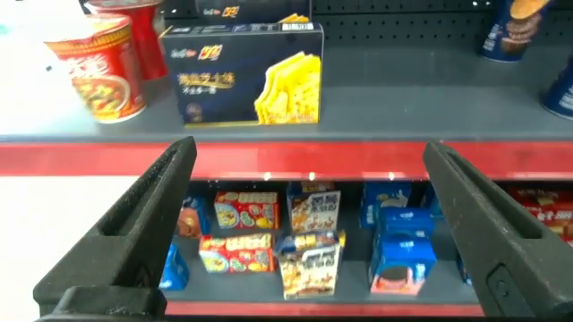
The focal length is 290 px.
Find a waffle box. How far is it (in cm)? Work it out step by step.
Location: (245, 67)
Endpoints: (170, 77), (321, 72)
Size in pixels = sqrt((321 - 170)**2 + (77 - 72)**2) = 151 px
Physical size ~ 15.8 cm
Distance = focal length * physical size / size in pixels = 290 * 15.8 / 151 = 30.3 cm
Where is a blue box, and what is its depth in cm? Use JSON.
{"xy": [403, 262], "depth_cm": 52.3}
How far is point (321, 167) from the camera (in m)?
0.33
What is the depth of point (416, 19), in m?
0.50
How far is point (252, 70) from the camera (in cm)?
30.0
